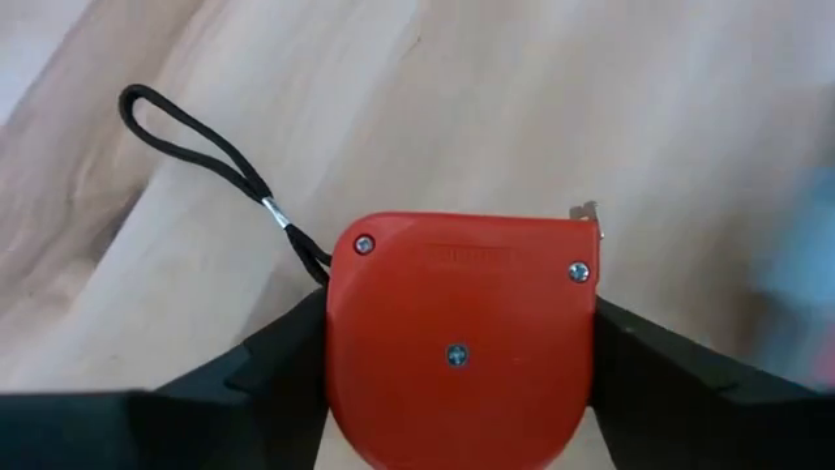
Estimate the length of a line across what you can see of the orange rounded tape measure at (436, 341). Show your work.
Real size ≈ 5.6 cm
Edges: (326, 338), (592, 347)
Size in the image = √((592 − 326)² + (347 − 338)²) = 266 px
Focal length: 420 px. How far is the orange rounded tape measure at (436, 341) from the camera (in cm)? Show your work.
Depth = focal length × real size / size in the image = 420 × 5.6 / 266 = 8.8 cm
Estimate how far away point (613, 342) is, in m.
0.082
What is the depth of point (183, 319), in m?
0.117
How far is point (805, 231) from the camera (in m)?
0.140
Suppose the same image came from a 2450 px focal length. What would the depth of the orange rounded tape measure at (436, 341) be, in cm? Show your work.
Depth = focal length × real size / size in the image = 2450 × 5.6 / 266 = 51.6 cm
